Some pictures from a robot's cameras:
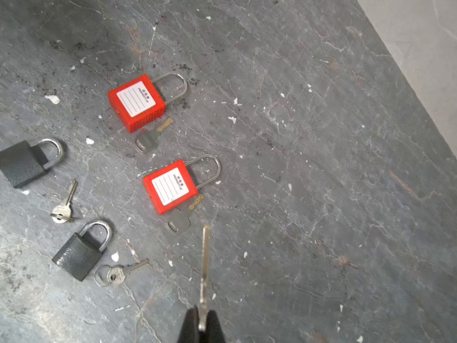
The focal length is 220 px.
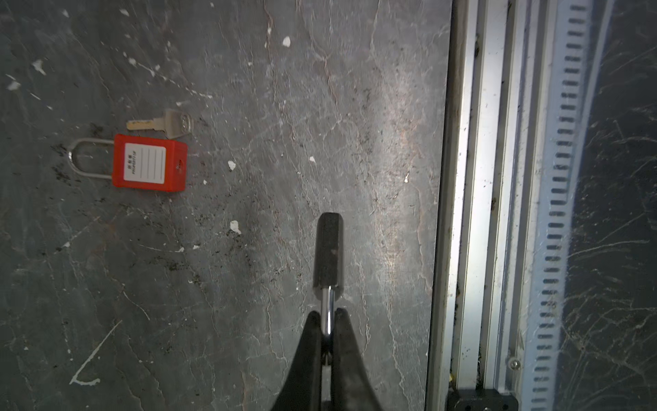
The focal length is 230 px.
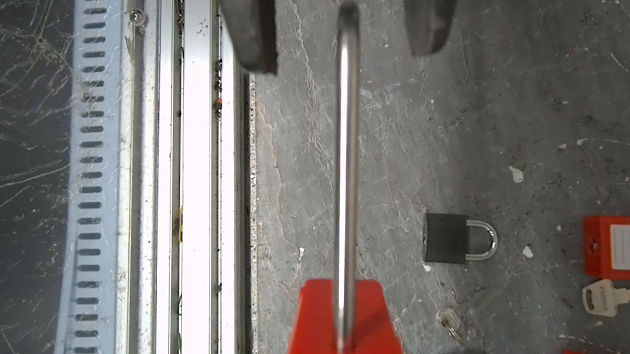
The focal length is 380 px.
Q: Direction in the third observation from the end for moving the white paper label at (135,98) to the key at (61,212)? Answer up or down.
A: down
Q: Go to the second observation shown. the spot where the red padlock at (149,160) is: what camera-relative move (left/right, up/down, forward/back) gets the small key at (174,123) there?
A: left 9 mm / down 32 mm / back 16 mm
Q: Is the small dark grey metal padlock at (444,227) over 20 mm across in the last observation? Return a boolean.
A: true
